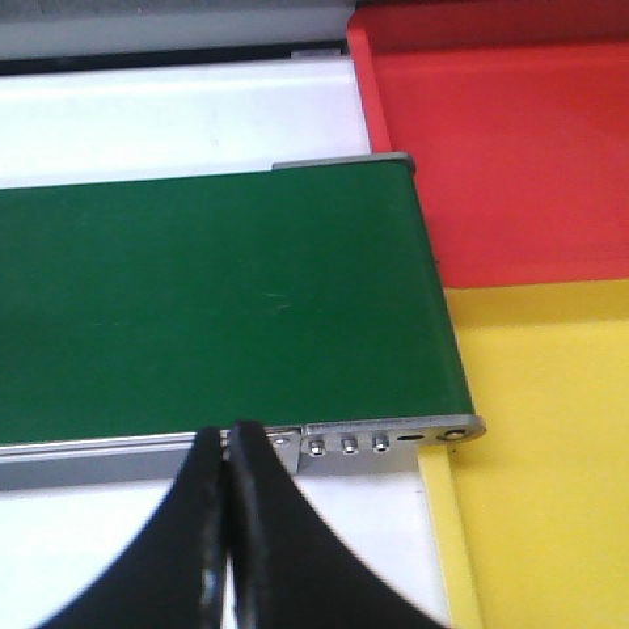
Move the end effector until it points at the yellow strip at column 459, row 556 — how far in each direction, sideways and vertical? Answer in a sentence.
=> The offset is 10.1 centimetres to the right and 14.0 centimetres down.
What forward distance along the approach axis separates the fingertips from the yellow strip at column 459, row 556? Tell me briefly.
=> 13.6 centimetres.
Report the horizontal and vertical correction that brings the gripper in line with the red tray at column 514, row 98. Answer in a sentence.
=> I'd say 20.1 centimetres to the right and 4.2 centimetres up.
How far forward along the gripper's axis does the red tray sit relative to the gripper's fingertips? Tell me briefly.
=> 39.2 centimetres more.
